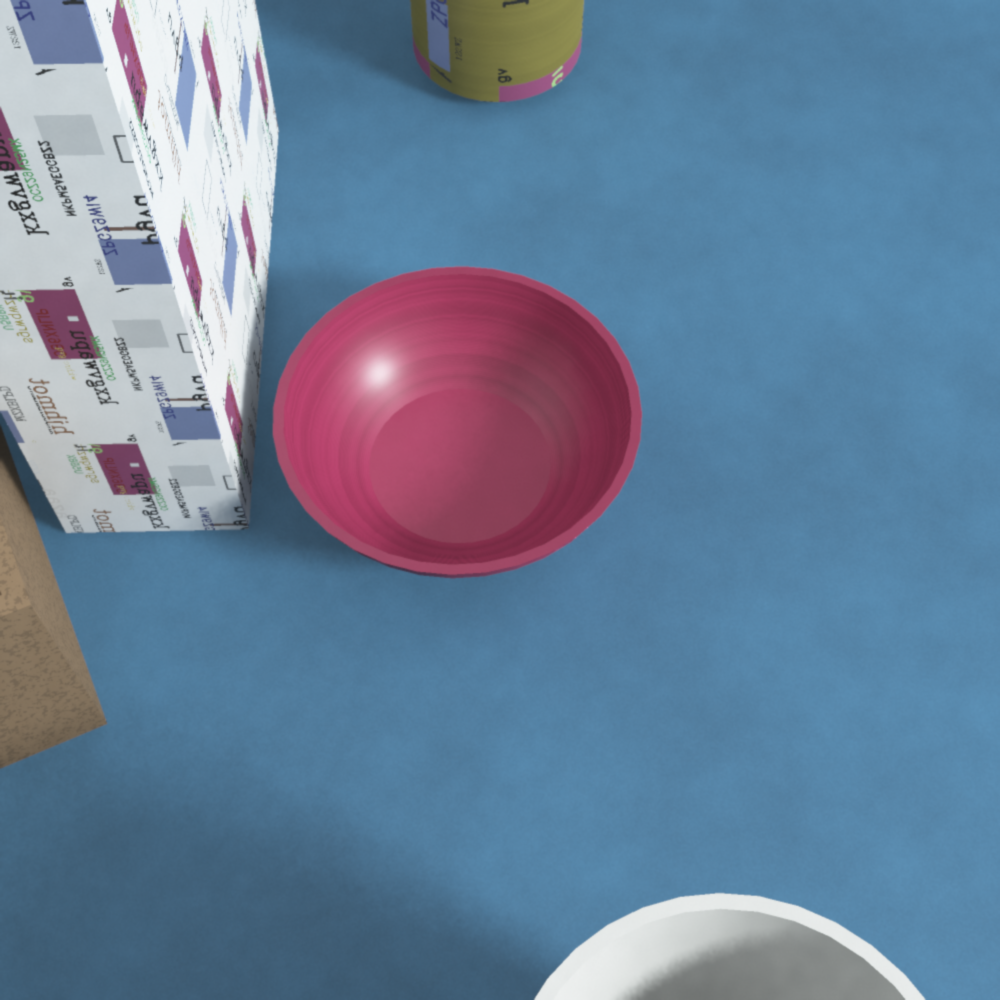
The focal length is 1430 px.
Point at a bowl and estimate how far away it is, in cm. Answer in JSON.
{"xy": [457, 421], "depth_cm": 44.2}
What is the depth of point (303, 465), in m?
0.410
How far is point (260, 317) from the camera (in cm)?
45.7
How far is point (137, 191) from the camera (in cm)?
30.0
